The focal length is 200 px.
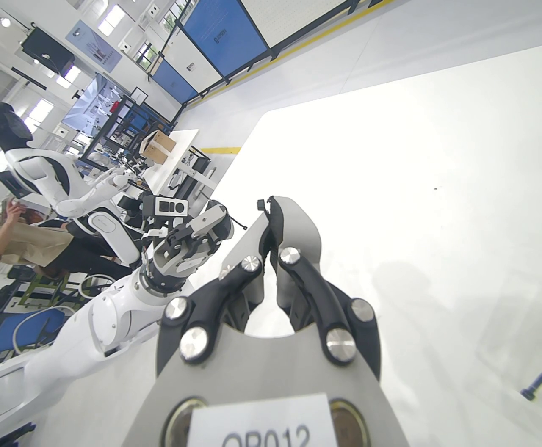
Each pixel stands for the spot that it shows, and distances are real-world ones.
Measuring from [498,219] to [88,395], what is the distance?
3.356 m

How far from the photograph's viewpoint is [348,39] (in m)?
1.636

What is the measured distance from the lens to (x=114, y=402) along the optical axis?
1608 millimetres

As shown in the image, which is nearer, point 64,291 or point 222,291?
point 222,291

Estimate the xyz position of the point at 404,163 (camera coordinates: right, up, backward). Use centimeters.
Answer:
(19.7, 7.6, -29.2)

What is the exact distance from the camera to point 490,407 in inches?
6.16

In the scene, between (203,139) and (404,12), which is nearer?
(404,12)

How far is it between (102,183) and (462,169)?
5.298 ft

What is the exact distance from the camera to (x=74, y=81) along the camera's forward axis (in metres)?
3.434

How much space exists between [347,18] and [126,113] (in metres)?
3.625

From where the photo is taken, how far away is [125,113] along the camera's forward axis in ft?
10.860

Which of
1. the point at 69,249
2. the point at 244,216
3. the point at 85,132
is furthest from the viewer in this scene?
the point at 85,132

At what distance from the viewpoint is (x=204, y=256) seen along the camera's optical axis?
11.14 inches

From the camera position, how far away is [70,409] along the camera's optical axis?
6.638ft

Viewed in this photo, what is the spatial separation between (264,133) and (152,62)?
5038mm

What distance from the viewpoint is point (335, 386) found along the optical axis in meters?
0.051

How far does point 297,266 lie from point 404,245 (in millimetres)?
227

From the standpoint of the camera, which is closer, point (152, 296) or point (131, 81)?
point (152, 296)

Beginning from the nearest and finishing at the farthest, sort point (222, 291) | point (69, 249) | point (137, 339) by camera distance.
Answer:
point (222, 291)
point (137, 339)
point (69, 249)

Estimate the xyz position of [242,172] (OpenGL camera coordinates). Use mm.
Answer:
(-95, 120, -573)

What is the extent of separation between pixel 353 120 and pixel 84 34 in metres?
5.065

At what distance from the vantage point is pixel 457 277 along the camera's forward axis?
205 mm

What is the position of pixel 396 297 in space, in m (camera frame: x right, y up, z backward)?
(0.145, -0.101, -0.229)
